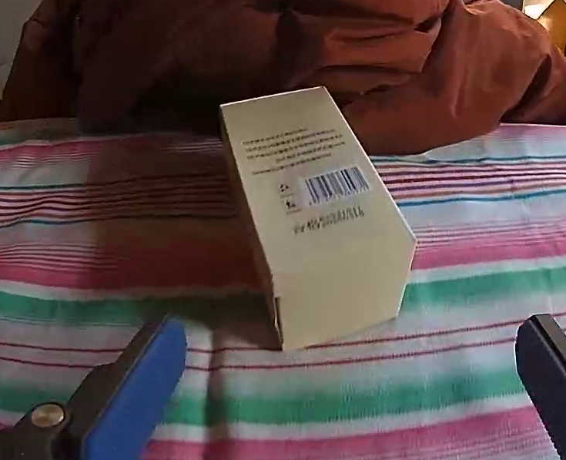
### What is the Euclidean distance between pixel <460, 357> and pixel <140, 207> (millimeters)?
159 millimeters

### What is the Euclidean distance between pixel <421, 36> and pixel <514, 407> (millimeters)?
173 millimeters

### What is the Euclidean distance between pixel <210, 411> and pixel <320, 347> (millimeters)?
47 millimeters

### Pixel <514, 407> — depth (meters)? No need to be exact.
0.15 meters

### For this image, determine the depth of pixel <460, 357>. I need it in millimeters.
164 millimeters

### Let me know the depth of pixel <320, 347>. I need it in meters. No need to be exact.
0.17 meters

